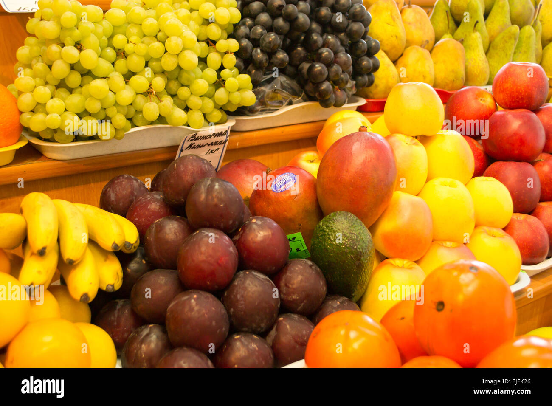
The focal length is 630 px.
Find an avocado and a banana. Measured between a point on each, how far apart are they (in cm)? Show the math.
Avocado: at (343, 253), depth ≈ 63.0 cm
Banana: at (71, 231), depth ≈ 58.7 cm
Gap in the image plane ≈ 25.8 cm
Depth gap = 63.0 - 58.7 = 4.3 cm
Straight-line distance = √(gap in the image plane² + depth gap²) = √(25.8² + 4.3²) = 26.2 cm
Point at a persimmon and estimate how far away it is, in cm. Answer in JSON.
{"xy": [465, 311], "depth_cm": 49.0}
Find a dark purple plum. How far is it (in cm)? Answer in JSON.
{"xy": [197, 321], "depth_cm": 54.4}
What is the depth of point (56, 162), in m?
0.73
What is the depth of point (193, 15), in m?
0.80
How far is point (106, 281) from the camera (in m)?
0.61
